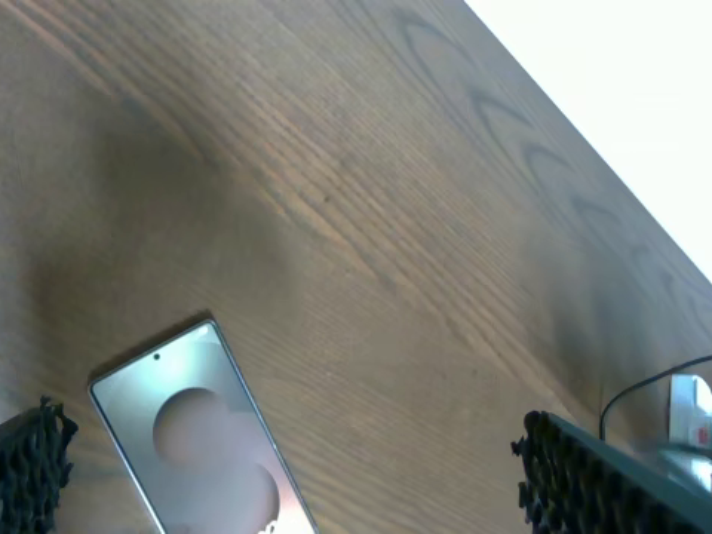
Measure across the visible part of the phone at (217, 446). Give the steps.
Actual size: about 8.1 cm
Opposite edges: (138, 487), (265, 423)
Size in pixels = sqrt((265 - 138)^2 + (487 - 423)^2) = 142 px
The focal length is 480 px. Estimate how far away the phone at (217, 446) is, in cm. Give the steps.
Depth = focal length * actual size / size in pixels = 480 * 8.1 / 142 = 27.4 cm
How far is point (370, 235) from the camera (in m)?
0.382
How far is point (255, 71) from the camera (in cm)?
35.0
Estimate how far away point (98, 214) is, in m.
0.273
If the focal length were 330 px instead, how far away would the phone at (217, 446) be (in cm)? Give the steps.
Depth = focal length * actual size / size in pixels = 330 * 8.1 / 142 = 18.8 cm
